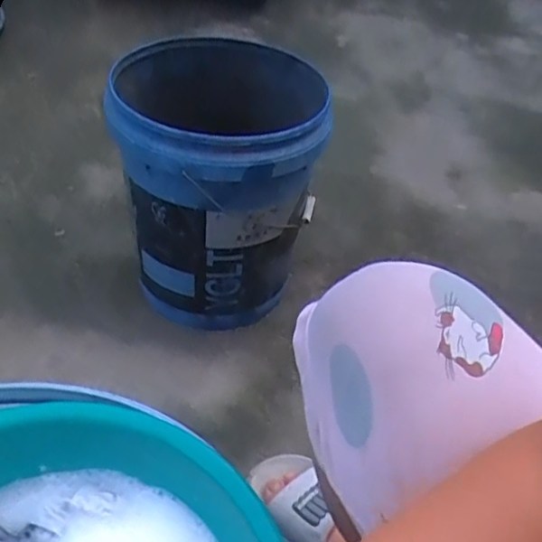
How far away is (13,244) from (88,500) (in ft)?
2.354

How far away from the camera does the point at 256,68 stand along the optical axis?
882mm

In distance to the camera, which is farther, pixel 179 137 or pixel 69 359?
pixel 69 359

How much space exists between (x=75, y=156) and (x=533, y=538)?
1.174 meters

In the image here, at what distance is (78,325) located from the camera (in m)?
0.954

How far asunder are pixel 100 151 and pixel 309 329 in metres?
0.945

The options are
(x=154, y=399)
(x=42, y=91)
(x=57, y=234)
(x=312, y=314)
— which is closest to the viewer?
(x=312, y=314)

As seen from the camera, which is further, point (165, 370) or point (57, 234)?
point (57, 234)

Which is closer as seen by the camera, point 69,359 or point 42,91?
point 69,359

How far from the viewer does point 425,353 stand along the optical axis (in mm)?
341

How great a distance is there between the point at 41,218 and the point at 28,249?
135 mm

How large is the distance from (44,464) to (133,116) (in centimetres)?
41.8

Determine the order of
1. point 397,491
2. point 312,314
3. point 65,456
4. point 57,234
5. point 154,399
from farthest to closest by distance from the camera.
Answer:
point 57,234 > point 154,399 > point 65,456 > point 312,314 > point 397,491

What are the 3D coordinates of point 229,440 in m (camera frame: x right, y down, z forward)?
(-0.059, 0.243, 0.833)

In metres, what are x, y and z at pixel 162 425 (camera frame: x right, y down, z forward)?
(-0.087, 0.123, 0.463)

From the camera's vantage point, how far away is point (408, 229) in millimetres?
1242

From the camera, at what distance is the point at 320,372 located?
398mm

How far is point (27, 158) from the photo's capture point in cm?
128.3

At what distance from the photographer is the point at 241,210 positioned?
784 mm

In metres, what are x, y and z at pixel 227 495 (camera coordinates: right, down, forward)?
(-0.033, 0.171, 0.442)

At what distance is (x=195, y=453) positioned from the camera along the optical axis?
45.4 centimetres

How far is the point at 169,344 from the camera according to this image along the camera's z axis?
0.926 metres

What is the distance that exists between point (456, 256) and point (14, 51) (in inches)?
50.22
